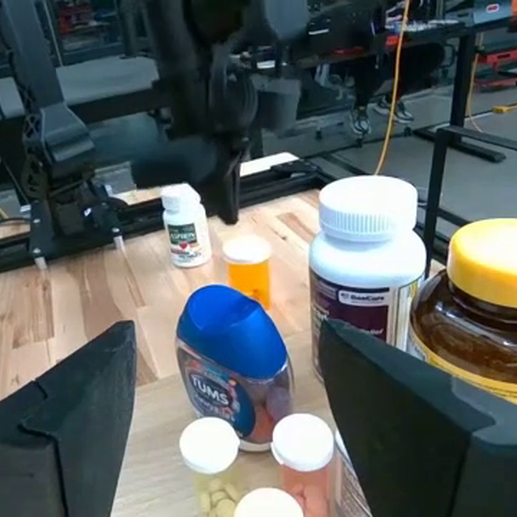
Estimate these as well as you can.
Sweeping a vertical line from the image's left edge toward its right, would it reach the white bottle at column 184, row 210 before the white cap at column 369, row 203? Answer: Yes
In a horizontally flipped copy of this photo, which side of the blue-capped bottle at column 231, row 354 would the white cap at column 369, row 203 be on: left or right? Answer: Left
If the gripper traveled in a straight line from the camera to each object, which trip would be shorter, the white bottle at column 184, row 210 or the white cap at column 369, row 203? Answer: The white cap
